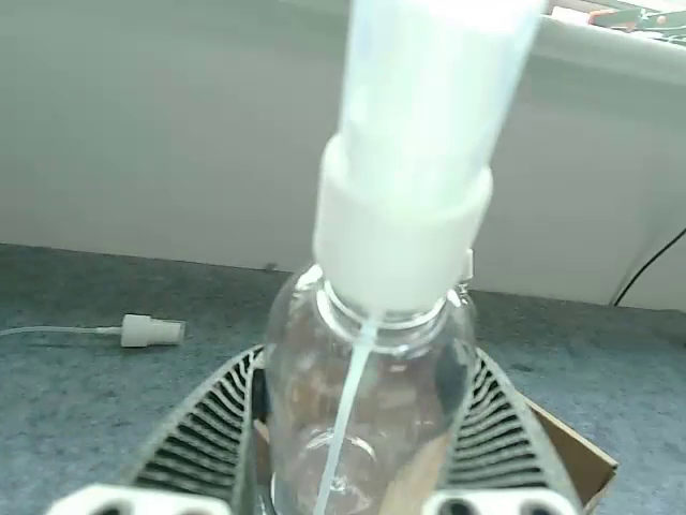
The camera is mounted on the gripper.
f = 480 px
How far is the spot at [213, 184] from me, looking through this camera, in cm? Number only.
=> 44.7
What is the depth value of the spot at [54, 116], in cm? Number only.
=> 40.8
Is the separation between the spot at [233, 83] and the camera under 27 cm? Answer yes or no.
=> no
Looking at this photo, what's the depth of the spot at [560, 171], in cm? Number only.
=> 47.5
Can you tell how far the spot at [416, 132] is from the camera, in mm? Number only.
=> 63
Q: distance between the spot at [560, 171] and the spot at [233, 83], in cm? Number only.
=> 31.7
